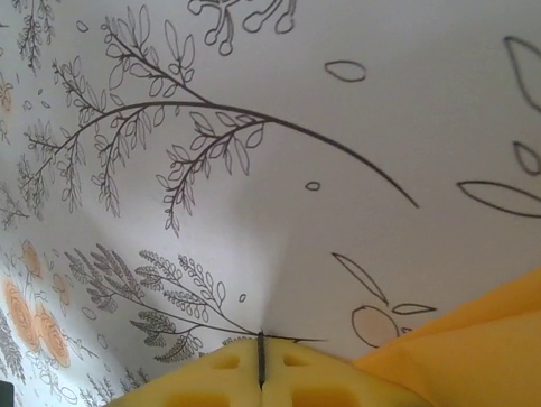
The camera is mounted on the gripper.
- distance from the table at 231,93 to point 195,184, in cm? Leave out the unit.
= 2.4
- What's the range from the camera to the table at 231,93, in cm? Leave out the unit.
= 8.0
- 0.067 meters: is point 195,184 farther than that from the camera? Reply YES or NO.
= YES
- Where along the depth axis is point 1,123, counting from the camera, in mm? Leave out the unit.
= 165
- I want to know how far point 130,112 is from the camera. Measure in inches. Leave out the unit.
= 4.1
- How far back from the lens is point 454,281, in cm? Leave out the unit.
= 6.3
